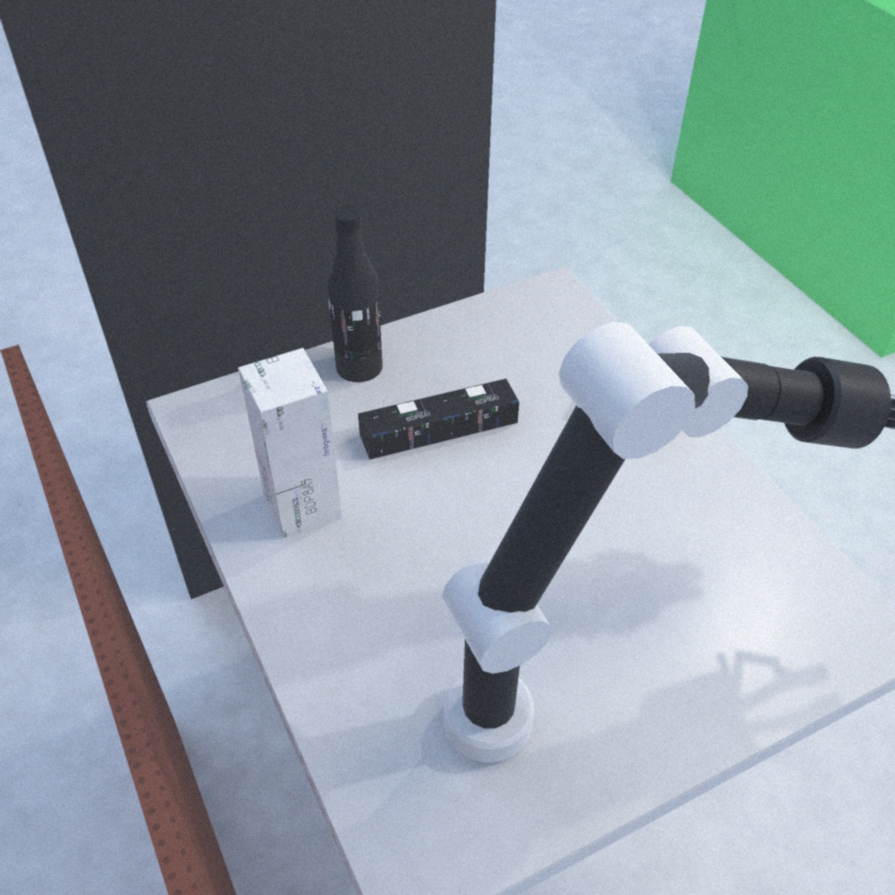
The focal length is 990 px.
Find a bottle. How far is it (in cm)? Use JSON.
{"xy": [353, 302], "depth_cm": 114.7}
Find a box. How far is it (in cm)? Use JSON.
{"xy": [293, 440], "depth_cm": 97.6}
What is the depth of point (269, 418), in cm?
94.1
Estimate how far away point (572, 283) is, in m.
1.38
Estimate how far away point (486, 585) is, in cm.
76.2
